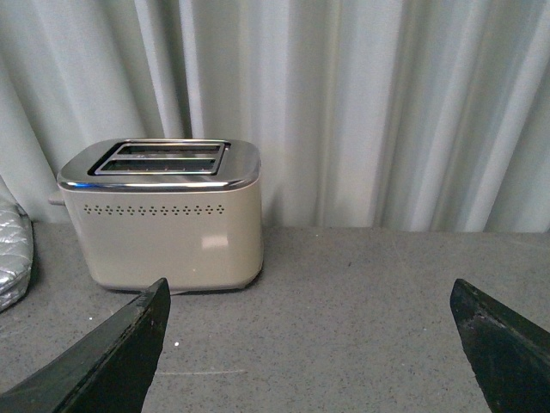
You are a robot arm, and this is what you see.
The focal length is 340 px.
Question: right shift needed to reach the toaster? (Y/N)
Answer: N.

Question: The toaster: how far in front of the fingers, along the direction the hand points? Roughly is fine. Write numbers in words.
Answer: Twenty-eight centimetres.

